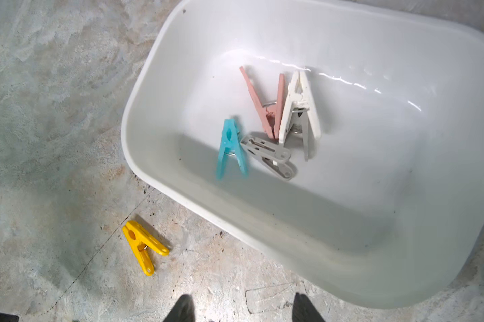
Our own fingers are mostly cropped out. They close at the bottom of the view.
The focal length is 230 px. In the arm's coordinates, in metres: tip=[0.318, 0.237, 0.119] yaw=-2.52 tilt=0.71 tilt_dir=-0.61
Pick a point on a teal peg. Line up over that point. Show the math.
Teal peg: at (230, 149)
Going straight down, the gripper lands at: (272, 266)
Gap right in the image ~ -0.038 m
Gap up in the image ~ 0.101 m
Image right, in the arm's axes = (cos(yaw), sin(yaw)) = (cos(-2.52), sin(-2.52)) = (-0.813, -0.582)
Image up, in the arm's axes = (-sin(yaw), cos(yaw)) = (0.582, -0.813)
Move = gap right * image right + gap up * image up = -0.038 * (-0.813, -0.582) + 0.101 * (0.582, -0.813) = (0.090, -0.060) m
Target = tip + move = (0.318, 0.237) + (0.090, -0.060) = (0.408, 0.177) m
Distance to move = sqrt(0.090**2 + (-0.060)**2) = 0.108 m
Lined up to begin with (within 0.02 m)? 0.108 >= 0.02, so no
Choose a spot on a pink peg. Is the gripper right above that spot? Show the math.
Pink peg: at (260, 107)
Going straight down, the gripper lands at: (272, 266)
Gap right in the image ~ -0.007 m
Gap up in the image ~ 0.134 m
Image right, in the arm's axes = (cos(yaw), sin(yaw)) = (cos(-2.52), sin(-2.52)) = (-0.813, -0.582)
Image up, in the arm's axes = (-sin(yaw), cos(yaw)) = (0.582, -0.813)
Move = gap right * image right + gap up * image up = -0.007 * (-0.813, -0.582) + 0.134 * (0.582, -0.813) = (0.084, -0.105) m
Target = tip + move = (0.318, 0.237) + (0.084, -0.105) = (0.402, 0.132) m
Distance to move = sqrt(0.084**2 + (-0.105)**2) = 0.134 m
Lined up (within 0.02 m)? 0.134 >= 0.02, so no
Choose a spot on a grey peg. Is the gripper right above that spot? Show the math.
Grey peg: at (269, 155)
Going straight down, the gripper lands at: (272, 266)
Gap right in the image ~ 0.000 m
Gap up in the image ~ 0.091 m
Image right, in the arm's axes = (cos(yaw), sin(yaw)) = (cos(-2.52), sin(-2.52)) = (-0.813, -0.582)
Image up, in the arm's axes = (-sin(yaw), cos(yaw)) = (0.582, -0.813)
Move = gap right * image right + gap up * image up = 0.000 * (-0.813, -0.582) + 0.091 * (0.582, -0.813) = (0.053, -0.074) m
Target = tip + move = (0.318, 0.237) + (0.053, -0.074) = (0.371, 0.163) m
Distance to move = sqrt(0.053**2 + (-0.074)**2) = 0.091 m
Lined up (within 0.02 m)? 0.091 >= 0.02, so no
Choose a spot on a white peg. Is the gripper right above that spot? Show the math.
White peg: at (300, 103)
Going straight down, the gripper lands at: (272, 266)
Gap right in the image ~ 0.029 m
Gap up in the image ~ 0.132 m
Image right, in the arm's axes = (cos(yaw), sin(yaw)) = (cos(-2.52), sin(-2.52)) = (-0.813, -0.582)
Image up, in the arm's axes = (-sin(yaw), cos(yaw)) = (0.582, -0.813)
Move = gap right * image right + gap up * image up = 0.029 * (-0.813, -0.582) + 0.132 * (0.582, -0.813) = (0.053, -0.124) m
Target = tip + move = (0.318, 0.237) + (0.053, -0.124) = (0.371, 0.113) m
Distance to move = sqrt(0.053**2 + (-0.124)**2) = 0.135 m
Lined up (within 0.02 m)? 0.135 >= 0.02, so no
